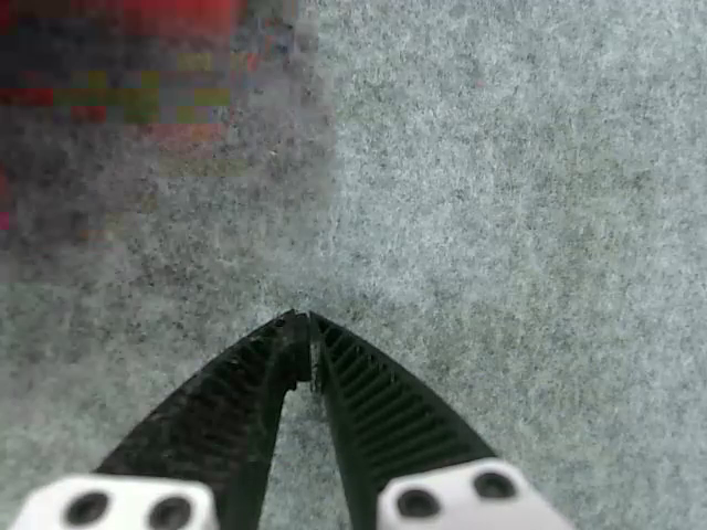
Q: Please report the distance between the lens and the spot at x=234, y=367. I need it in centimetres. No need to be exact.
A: ~11 centimetres
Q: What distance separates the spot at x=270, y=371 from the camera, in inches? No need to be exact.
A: ~4 inches
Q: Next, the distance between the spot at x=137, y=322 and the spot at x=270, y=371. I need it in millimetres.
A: ~51 millimetres
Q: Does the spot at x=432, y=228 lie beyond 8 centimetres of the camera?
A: Yes
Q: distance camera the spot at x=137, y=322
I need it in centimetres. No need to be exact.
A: ~14 centimetres
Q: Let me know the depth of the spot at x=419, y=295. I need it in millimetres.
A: ~145 millimetres
